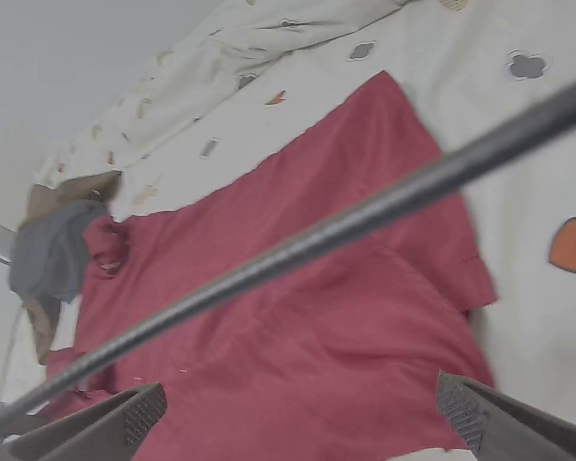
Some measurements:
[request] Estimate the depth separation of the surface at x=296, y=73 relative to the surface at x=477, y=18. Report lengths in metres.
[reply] 0.175
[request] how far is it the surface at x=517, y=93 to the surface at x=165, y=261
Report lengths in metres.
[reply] 0.425
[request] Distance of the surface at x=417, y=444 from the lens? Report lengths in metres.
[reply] 0.141
